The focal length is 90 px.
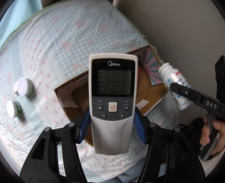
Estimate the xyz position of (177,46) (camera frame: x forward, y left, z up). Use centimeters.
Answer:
(38.0, -40.0, 24.8)

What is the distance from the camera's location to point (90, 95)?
0.095 m

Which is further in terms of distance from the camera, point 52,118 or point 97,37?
point 97,37

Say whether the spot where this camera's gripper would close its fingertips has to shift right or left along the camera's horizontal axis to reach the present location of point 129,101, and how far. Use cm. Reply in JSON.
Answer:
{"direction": "right", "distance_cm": 2.0}

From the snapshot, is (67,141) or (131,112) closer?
(67,141)

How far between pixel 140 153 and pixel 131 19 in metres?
0.884

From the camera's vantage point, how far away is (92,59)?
91 mm

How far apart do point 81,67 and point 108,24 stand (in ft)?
0.788

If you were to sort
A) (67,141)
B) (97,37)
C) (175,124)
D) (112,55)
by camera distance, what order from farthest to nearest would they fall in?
(175,124)
(97,37)
(112,55)
(67,141)

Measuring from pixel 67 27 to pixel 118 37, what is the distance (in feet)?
0.772

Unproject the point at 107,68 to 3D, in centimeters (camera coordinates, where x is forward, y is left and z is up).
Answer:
(9.2, 0.5, 2.0)

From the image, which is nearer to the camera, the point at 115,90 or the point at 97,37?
the point at 115,90

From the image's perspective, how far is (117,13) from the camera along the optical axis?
351 millimetres

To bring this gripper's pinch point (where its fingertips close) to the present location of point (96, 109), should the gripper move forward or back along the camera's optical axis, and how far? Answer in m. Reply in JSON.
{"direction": "back", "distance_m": 0.034}

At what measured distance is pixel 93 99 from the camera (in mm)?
96

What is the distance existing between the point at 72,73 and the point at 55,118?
179 millimetres

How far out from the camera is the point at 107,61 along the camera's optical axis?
91 mm

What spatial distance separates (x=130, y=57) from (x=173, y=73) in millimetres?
122

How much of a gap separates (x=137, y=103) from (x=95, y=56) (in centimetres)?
23.6

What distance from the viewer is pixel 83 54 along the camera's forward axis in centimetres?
29.4

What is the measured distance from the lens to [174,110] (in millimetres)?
374

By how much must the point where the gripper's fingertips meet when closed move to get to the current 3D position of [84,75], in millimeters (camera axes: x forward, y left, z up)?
(71, 69, 62)

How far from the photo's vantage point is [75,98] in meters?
0.267

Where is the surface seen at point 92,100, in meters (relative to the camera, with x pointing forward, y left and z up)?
(0.096, 0.023, -0.015)

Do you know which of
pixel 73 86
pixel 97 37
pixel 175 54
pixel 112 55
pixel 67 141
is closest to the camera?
pixel 67 141

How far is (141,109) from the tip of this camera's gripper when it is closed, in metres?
0.143

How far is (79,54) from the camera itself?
28.9 cm
